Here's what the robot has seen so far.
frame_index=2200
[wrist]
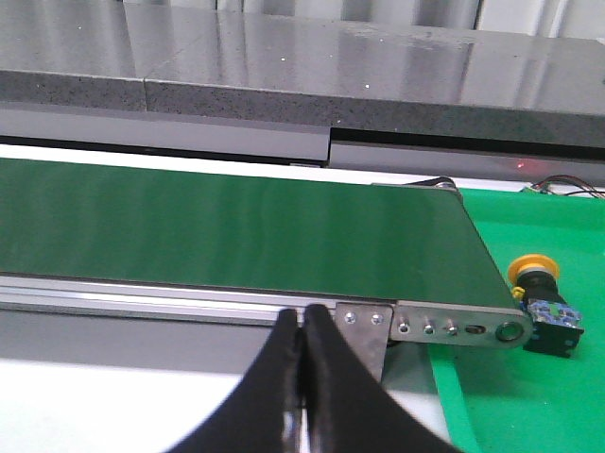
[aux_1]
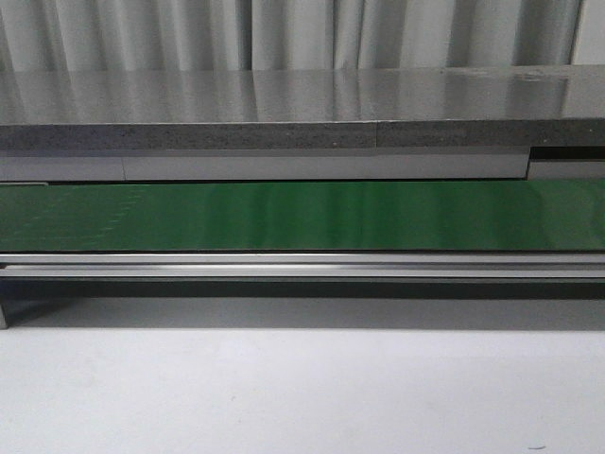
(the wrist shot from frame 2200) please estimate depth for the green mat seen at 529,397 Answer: 30.5 cm.
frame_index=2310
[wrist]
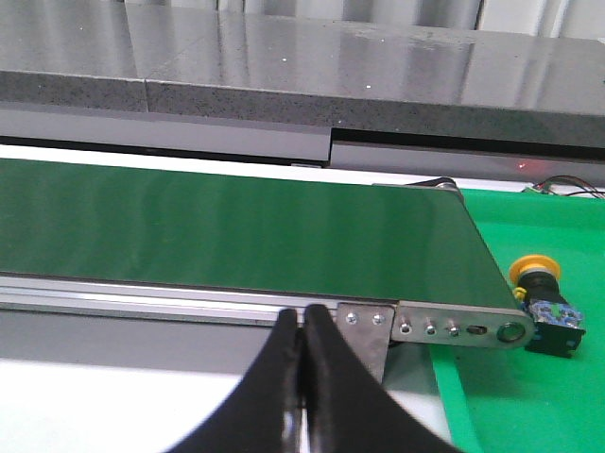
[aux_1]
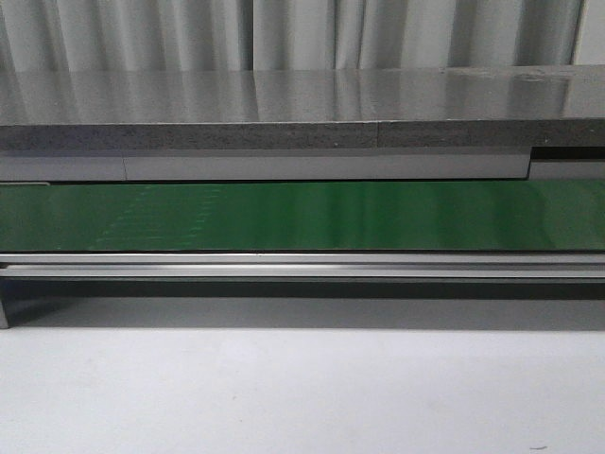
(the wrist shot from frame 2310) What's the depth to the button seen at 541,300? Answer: 34.4 cm.
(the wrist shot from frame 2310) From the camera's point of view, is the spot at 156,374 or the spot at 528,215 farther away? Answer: The spot at 528,215.
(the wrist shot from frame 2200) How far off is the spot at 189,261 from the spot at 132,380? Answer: 8.5 cm.
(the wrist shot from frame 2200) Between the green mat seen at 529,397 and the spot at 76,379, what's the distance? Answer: 29.2 cm.
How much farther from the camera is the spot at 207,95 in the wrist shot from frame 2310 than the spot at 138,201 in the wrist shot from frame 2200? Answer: 18.8 cm.
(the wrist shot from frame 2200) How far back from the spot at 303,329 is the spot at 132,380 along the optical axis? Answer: 20.0 cm.
